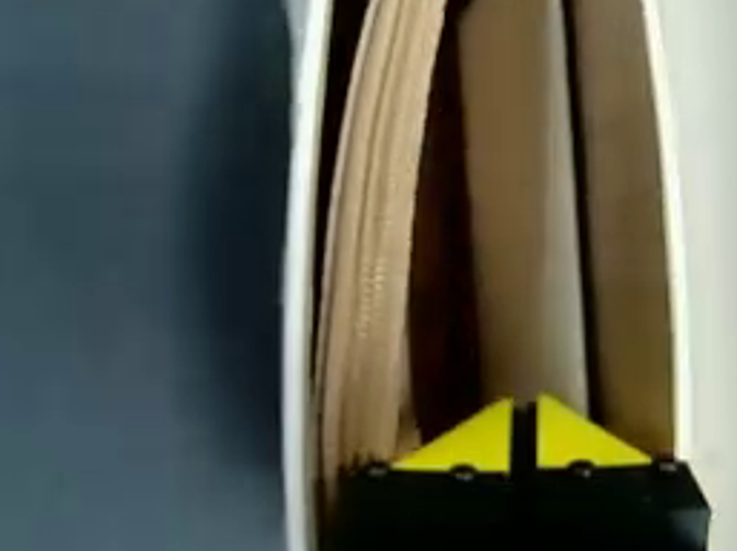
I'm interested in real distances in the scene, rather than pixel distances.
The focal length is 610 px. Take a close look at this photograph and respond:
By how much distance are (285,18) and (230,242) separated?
7.7 centimetres

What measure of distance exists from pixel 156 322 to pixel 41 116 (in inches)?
2.85

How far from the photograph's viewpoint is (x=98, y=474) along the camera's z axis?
0.586 ft

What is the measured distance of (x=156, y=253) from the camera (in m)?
0.184

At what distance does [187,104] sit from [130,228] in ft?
0.140

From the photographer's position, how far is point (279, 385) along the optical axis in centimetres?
20.3

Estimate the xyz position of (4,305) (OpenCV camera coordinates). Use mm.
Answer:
(-114, 14, 165)

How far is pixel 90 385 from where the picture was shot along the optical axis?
6.98 inches

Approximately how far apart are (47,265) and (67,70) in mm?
59

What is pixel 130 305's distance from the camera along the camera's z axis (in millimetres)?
182

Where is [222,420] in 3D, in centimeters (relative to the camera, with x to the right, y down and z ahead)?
(-5.0, 4.8, 19.5)

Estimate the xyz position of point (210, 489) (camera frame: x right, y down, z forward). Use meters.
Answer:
(-0.056, 0.072, 0.194)

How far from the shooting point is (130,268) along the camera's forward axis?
0.181 meters

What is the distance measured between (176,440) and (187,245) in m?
0.063

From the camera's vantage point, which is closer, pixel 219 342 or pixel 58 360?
pixel 58 360

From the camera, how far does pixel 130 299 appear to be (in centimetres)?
18.2

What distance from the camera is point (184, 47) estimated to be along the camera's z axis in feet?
0.600

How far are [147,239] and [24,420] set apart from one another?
72mm

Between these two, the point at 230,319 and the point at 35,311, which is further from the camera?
the point at 230,319

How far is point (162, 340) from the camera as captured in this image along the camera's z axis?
0.186m
